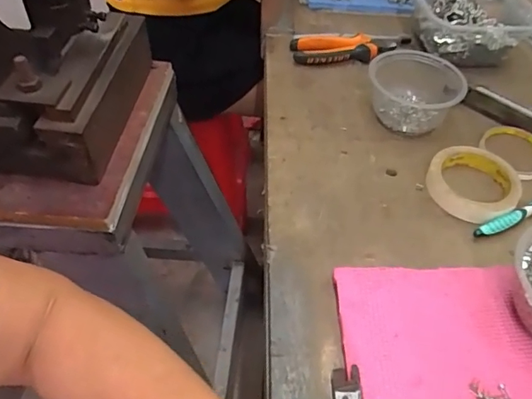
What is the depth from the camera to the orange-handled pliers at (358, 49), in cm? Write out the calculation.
Edge pixels: (289, 43), (411, 41)
Physical span parallel to the image plane: about 17.7 cm
Span in the image = sqrt((411 - 289)^2 + (43 - 41)^2) = 122 px
Focal length: about 480 px
Depth = focal length * physical span / span in the image = 480 * 17.7 / 122 = 69.6 cm
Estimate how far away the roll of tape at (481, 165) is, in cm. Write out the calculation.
Edge pixels: (425, 184), (521, 184)
Physical span parallel to the image plane: about 10.6 cm
Span in the image = 521 - 425 = 96 px
Depth = focal length * physical span / span in the image = 480 * 10.6 / 96 = 53.0 cm
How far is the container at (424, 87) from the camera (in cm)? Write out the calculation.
Edge pixels: (371, 90), (468, 90)
Physical span parallel to the image plane: about 12.2 cm
Span in the image = 468 - 371 = 97 px
Depth = focal length * physical span / span in the image = 480 * 12.2 / 97 = 60.4 cm
